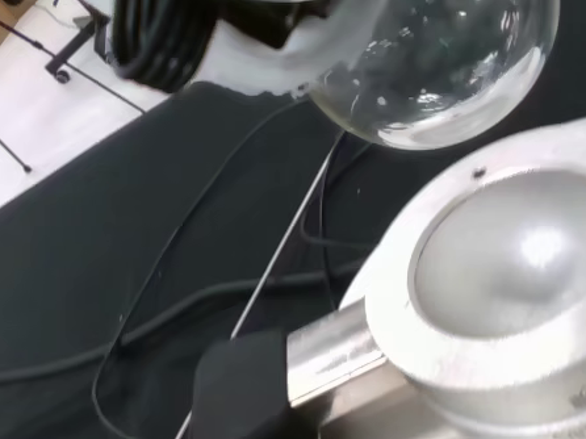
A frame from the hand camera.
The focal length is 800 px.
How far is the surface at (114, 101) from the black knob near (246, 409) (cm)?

Approximately 290.1 cm

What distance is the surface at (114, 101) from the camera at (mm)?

Approximately 2995 mm

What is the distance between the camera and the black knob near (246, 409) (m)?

Approximately 0.207 m

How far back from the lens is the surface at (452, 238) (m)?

Approximately 0.205 m

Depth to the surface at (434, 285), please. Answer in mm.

Approximately 199 mm

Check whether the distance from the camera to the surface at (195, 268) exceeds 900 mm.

No

